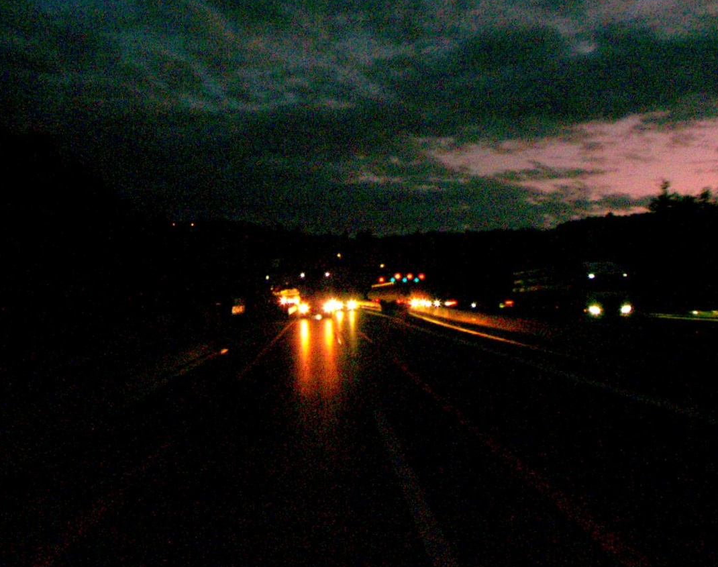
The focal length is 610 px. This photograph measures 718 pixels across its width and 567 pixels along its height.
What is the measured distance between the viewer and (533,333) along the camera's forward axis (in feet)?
55.2

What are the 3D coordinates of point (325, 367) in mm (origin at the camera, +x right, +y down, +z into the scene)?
(-814, 1993, 14264)

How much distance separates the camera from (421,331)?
1046 inches

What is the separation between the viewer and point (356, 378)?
1227 cm

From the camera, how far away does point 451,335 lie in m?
24.2

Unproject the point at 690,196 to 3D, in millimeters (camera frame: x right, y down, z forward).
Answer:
(42118, -10989, 81198)

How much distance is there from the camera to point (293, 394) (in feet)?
34.3

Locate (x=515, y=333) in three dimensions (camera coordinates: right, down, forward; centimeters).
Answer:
(462, 151, 1844)

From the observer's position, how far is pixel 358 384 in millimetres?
11453

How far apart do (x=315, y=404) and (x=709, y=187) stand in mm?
80686

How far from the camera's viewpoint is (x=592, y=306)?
4048 centimetres

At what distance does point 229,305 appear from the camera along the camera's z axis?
62.0 m

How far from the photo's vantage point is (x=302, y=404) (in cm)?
937
